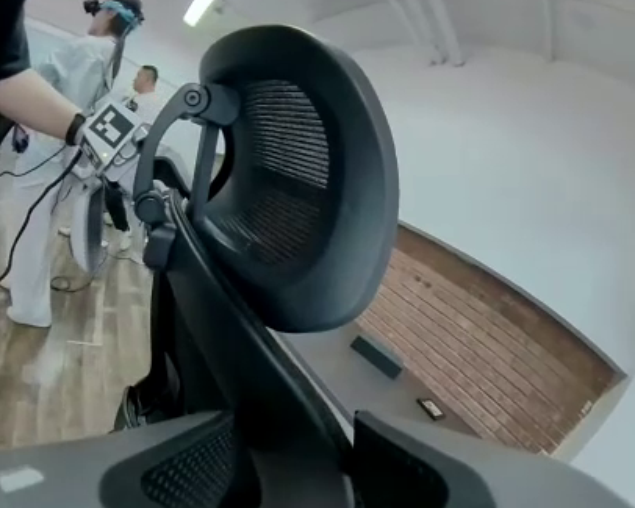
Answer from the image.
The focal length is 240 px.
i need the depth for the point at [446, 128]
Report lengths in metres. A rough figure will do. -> Approximately 1.39 metres
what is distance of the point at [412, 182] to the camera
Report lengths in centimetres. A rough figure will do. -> Approximately 144 centimetres
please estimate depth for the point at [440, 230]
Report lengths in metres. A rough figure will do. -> Approximately 1.24 metres
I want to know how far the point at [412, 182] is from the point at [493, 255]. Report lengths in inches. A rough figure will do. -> Approximately 25 inches
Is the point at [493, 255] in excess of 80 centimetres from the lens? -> Yes
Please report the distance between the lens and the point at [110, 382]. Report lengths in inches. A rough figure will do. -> Approximately 30 inches
